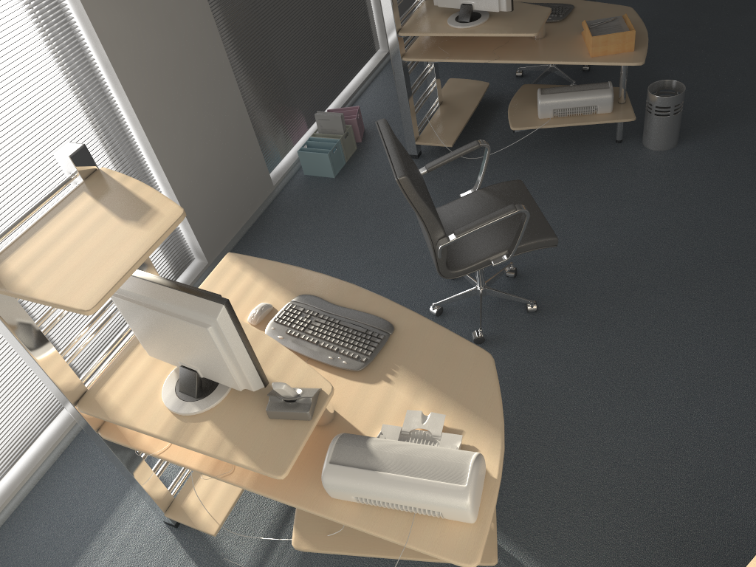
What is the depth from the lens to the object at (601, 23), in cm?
366.7
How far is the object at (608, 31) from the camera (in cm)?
360.2
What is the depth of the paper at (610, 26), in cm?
361.5
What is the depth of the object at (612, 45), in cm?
364.0
